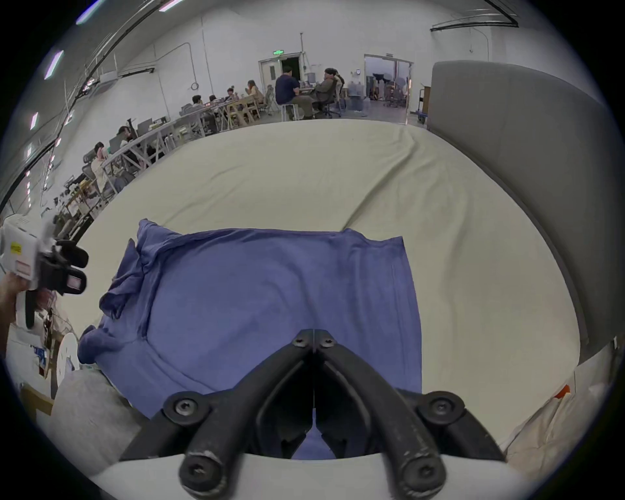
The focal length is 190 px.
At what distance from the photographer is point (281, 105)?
289.8 centimetres

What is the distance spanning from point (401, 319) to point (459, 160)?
73.6 centimetres

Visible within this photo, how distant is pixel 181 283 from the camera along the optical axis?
24.3 centimetres

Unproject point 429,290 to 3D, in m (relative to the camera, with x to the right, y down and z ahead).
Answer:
(0.161, 0.056, 0.219)

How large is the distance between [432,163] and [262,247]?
1.943 feet

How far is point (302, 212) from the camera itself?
340 millimetres

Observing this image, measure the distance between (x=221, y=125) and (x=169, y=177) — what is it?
4674 mm

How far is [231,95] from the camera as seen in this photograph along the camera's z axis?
12.524ft

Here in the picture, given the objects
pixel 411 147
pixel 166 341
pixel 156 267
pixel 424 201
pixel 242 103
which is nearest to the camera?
pixel 166 341

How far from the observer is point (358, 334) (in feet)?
0.635

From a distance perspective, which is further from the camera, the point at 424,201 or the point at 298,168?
the point at 298,168

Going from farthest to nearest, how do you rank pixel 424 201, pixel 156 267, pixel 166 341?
pixel 424 201 → pixel 156 267 → pixel 166 341

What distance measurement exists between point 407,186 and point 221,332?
46.8cm

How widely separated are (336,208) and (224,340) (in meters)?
0.283

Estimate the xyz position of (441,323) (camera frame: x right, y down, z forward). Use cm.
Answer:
(16.6, 9.3, 18.8)

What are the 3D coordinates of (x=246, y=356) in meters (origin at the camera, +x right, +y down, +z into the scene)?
(-0.075, 0.121, 0.180)

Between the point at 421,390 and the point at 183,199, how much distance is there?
0.652 m

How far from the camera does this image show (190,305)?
220mm

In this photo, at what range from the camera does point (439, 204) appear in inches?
13.39

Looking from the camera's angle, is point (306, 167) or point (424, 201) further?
point (306, 167)

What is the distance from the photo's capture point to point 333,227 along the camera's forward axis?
1.011 ft

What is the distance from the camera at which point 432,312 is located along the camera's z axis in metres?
0.200

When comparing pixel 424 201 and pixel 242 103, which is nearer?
pixel 424 201
